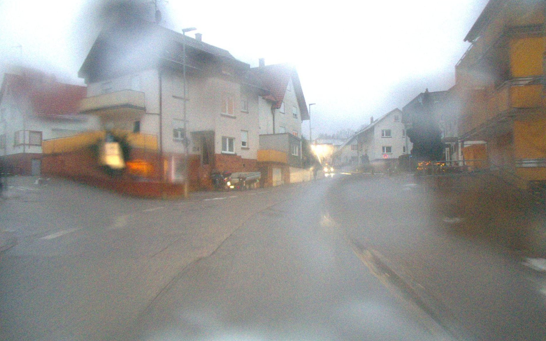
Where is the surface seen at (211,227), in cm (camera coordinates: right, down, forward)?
(-150, 132, 1142)

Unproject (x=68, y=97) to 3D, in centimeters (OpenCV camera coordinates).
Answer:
(-2265, -777, 5207)

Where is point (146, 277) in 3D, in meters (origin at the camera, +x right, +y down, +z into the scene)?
(-1.81, 1.47, 6.75)

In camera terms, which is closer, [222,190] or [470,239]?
[470,239]

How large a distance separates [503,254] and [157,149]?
25731 mm

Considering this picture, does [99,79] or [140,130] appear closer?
[140,130]

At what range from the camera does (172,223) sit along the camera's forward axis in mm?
12107

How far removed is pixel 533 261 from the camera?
6742 millimetres

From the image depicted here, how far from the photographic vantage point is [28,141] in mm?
46397

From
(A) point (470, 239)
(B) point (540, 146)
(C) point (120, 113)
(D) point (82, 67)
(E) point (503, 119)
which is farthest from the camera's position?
(D) point (82, 67)

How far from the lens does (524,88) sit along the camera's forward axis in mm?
16703

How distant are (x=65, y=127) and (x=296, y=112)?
2590 centimetres

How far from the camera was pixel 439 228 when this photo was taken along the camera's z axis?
10427mm

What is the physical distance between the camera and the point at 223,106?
34225 millimetres

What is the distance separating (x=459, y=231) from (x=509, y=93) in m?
9.32

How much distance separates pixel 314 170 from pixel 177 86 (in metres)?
19.9

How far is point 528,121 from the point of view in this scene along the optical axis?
1674 cm

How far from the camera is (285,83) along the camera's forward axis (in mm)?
52575

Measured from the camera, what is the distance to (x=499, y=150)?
23762 mm

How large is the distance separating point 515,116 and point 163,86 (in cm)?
2129

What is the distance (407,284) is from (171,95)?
89.7 feet

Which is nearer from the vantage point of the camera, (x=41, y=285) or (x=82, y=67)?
(x=41, y=285)

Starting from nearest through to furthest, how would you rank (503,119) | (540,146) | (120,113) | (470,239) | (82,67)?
(470,239) < (540,146) < (503,119) < (120,113) < (82,67)
